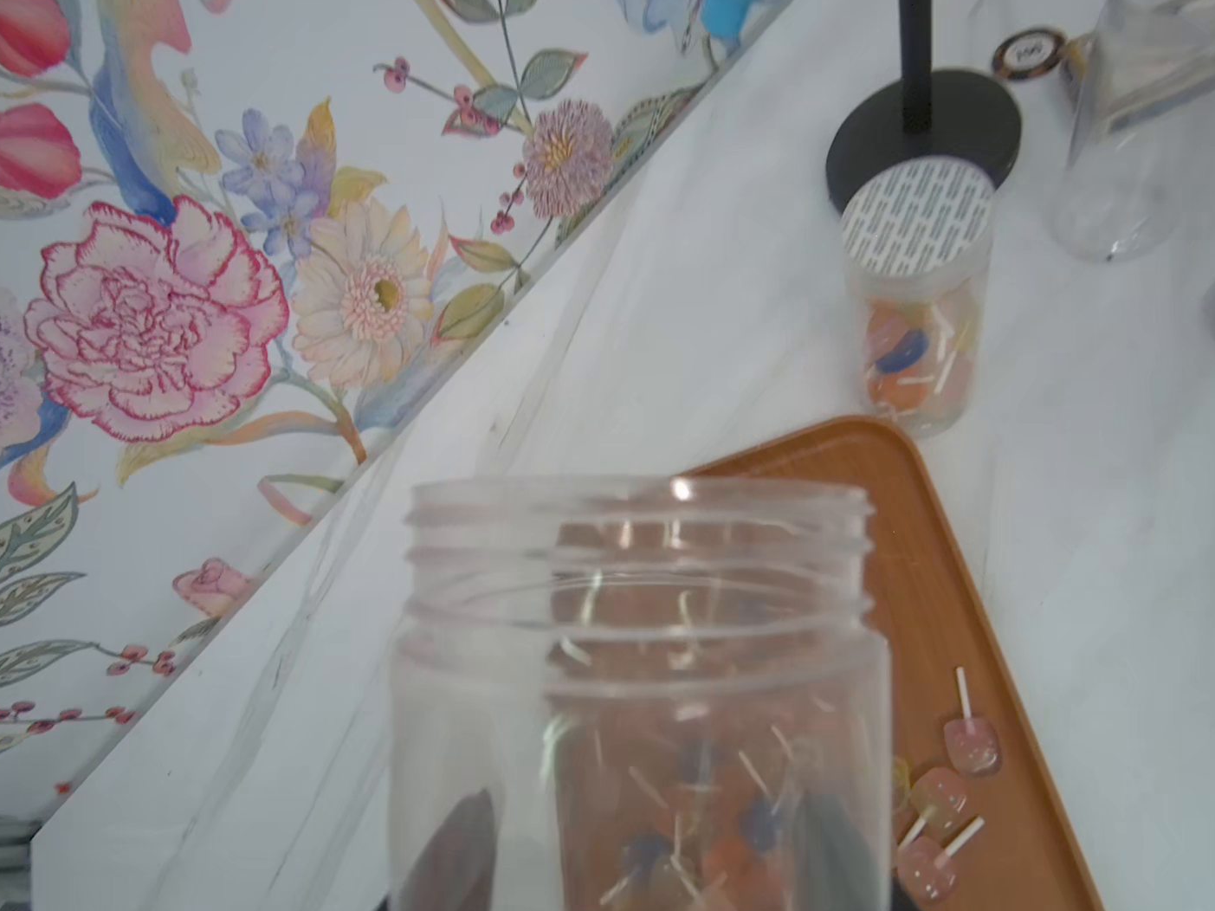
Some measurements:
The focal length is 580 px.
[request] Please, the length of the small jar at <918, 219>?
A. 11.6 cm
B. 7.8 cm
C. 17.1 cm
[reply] A.
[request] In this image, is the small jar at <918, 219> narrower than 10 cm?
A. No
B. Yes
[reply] B.
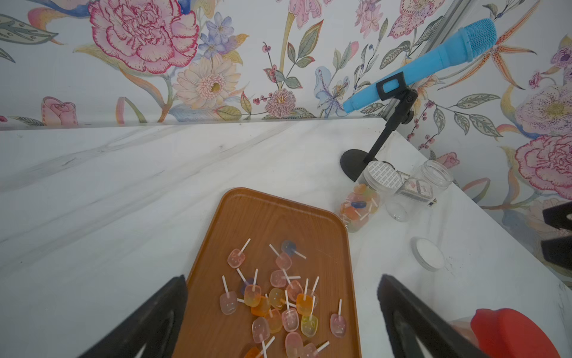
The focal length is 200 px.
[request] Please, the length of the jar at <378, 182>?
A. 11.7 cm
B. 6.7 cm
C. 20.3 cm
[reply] A.
